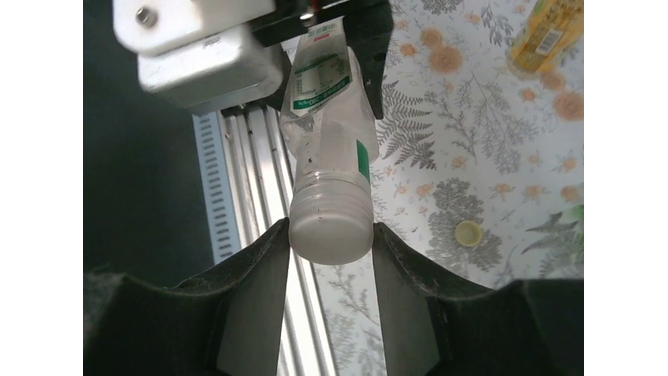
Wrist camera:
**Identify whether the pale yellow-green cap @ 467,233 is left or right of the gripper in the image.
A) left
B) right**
B) right

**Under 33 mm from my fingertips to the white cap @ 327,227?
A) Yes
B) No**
A) Yes

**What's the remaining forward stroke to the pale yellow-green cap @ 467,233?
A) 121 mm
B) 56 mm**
A) 121 mm

